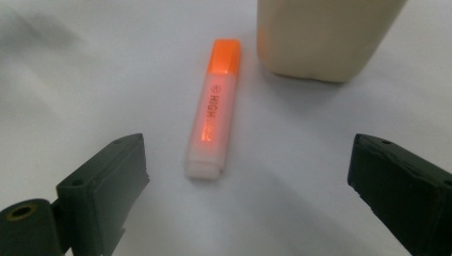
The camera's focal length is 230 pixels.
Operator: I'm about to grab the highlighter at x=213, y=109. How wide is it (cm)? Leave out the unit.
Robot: 2.3
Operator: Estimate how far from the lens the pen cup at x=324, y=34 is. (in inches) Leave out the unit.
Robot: 5.4
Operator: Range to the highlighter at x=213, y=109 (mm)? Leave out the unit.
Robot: 160
